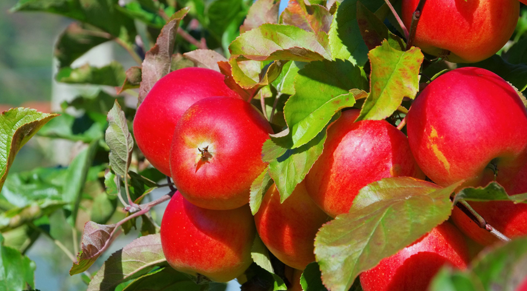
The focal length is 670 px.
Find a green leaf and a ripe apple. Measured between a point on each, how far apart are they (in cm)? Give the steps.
Green leaf: at (280, 44), depth ≈ 48.9 cm
Ripe apple: at (357, 161), depth ≈ 46.6 cm
Difference across the image ≈ 10.0 cm
Depth difference = 48.9 − 46.6 = 2.3 cm
Distance = √(difference across the image² + depth difference²) = √(10.0² + 2.3²) = 10.3 cm
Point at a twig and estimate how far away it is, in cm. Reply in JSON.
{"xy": [480, 220], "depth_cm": 42.5}
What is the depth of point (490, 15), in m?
0.47
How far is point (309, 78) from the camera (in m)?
0.47
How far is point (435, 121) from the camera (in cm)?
43.9
